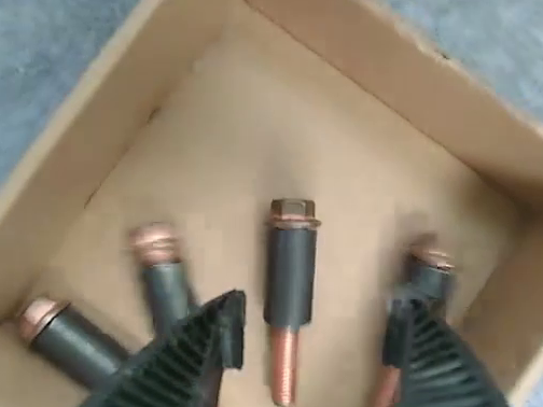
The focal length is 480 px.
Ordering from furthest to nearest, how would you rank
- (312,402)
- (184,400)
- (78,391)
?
1. (312,402)
2. (78,391)
3. (184,400)

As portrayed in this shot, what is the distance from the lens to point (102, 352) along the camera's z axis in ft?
0.552

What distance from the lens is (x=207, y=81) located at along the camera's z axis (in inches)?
7.35

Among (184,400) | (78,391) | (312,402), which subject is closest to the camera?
(184,400)

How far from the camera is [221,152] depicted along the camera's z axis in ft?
0.612

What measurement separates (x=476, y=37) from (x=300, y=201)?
0.098 meters

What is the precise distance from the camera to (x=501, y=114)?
0.470 ft

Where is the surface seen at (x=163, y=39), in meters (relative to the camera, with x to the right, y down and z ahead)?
(-0.033, -0.051, 0.152)

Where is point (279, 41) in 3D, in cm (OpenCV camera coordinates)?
(0.3, -6.2, 18.7)

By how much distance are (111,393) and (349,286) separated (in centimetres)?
11.7

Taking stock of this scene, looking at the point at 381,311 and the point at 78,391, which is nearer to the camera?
the point at 78,391

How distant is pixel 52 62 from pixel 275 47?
8.4 cm

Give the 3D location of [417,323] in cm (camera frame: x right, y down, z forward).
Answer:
(3.3, 2.7, 11.0)

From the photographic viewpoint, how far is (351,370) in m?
0.187

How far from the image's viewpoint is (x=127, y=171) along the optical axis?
0.186 metres

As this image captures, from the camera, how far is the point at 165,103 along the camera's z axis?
186 mm

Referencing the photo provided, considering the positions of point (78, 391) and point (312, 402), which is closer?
point (78, 391)

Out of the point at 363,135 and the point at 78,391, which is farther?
the point at 363,135

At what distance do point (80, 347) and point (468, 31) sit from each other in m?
0.186

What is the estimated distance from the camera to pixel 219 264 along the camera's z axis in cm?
18.6

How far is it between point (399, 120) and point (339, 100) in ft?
0.080

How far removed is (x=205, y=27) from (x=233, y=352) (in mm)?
114

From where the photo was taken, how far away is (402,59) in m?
0.152
